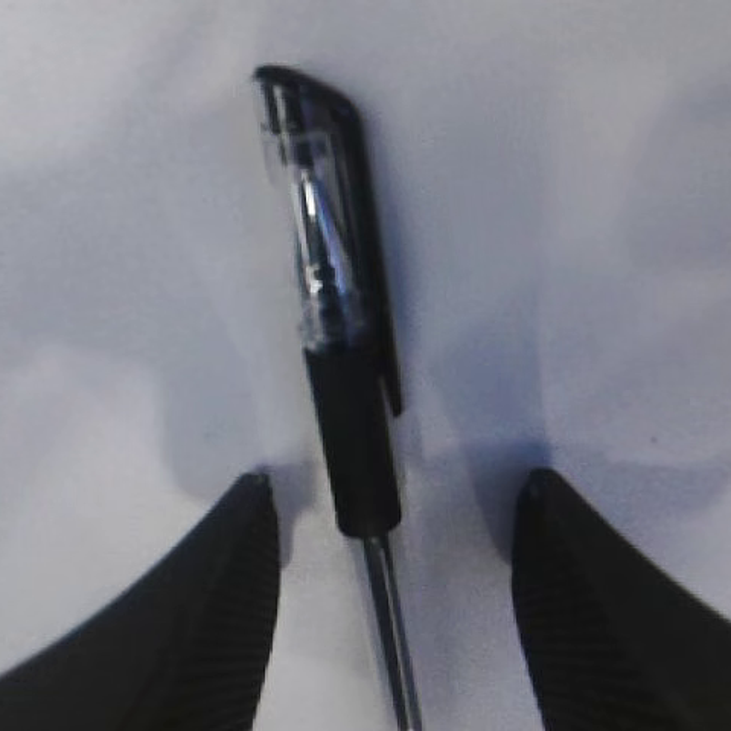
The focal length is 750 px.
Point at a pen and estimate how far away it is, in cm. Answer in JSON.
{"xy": [311, 122], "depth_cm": 10.1}
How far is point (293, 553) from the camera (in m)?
0.126
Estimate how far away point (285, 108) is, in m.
0.100
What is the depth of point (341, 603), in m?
0.128
